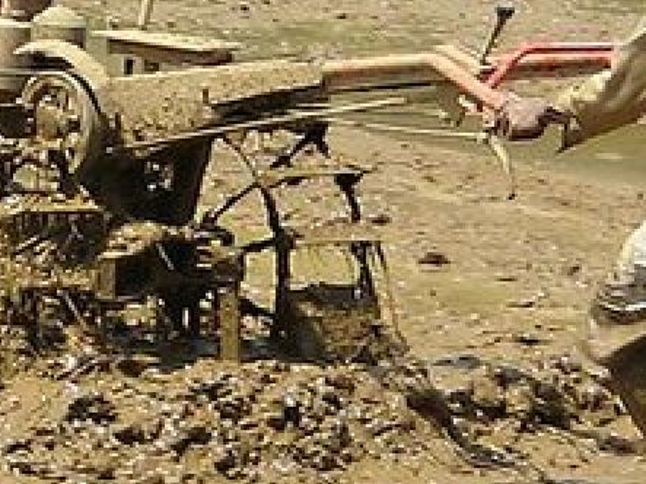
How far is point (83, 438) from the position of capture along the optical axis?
253 inches

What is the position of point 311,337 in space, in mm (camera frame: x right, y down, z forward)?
(-31, 253, 6934)

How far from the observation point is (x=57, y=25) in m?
7.03

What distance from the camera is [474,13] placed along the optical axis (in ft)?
48.7

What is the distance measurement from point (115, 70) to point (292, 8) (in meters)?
7.93

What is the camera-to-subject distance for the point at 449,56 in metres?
6.35

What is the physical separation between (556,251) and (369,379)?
257 centimetres

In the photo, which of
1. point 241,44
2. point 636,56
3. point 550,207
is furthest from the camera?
point 241,44

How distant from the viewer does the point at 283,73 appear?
21.8 feet

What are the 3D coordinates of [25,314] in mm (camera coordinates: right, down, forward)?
(-772, 187, 6817)

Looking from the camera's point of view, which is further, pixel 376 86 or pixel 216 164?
pixel 216 164

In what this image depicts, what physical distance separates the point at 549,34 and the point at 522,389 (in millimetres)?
7328

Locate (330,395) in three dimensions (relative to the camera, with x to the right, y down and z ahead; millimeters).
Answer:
(18, 380, 6480)

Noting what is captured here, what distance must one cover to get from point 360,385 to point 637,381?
932 millimetres

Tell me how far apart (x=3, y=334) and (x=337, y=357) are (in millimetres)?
874

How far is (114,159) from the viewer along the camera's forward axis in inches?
265

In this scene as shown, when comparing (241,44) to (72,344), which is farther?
(241,44)

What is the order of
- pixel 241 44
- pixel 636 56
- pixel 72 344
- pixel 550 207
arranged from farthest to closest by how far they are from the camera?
pixel 241 44
pixel 550 207
pixel 72 344
pixel 636 56

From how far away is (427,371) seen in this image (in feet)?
23.6

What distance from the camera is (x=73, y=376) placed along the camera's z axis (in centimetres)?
669

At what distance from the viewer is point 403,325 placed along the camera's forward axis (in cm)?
794

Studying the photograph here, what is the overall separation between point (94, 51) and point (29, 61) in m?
0.21

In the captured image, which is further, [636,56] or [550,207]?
[550,207]
